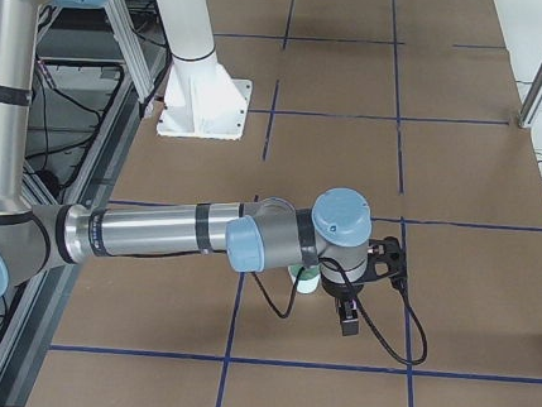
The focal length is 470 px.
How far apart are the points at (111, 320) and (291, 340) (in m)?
0.418
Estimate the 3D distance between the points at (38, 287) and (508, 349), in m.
1.811
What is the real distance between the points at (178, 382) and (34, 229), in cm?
47.6
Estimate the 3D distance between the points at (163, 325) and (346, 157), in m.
0.687
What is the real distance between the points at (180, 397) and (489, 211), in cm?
89.9
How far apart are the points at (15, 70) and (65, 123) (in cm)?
219.6
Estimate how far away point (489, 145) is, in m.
1.402
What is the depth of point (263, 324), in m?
1.070
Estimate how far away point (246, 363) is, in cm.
101.9
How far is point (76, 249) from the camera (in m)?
0.721
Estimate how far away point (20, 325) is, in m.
1.851
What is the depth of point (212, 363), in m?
1.019
